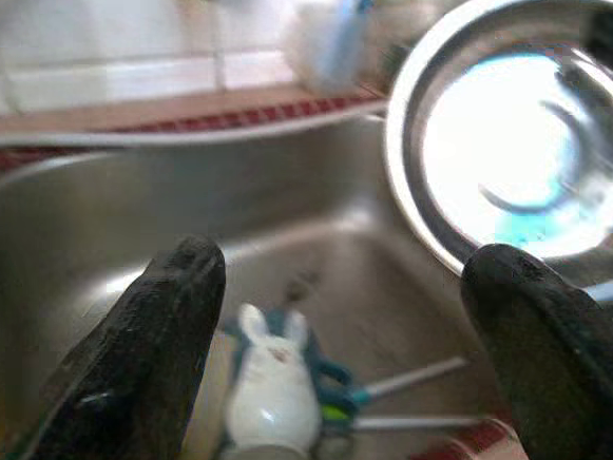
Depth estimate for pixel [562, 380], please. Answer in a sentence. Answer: In this image, the depth of pixel [562, 380] is roughly 7 centimeters.
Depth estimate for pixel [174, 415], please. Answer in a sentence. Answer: In this image, the depth of pixel [174, 415] is roughly 7 centimeters.
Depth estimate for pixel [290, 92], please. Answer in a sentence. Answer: In this image, the depth of pixel [290, 92] is roughly 45 centimeters.
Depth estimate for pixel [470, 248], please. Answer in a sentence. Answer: In this image, the depth of pixel [470, 248] is roughly 19 centimeters.
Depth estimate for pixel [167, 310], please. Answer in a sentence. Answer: In this image, the depth of pixel [167, 310] is roughly 7 centimeters.
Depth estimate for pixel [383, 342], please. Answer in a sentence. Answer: In this image, the depth of pixel [383, 342] is roughly 39 centimeters.
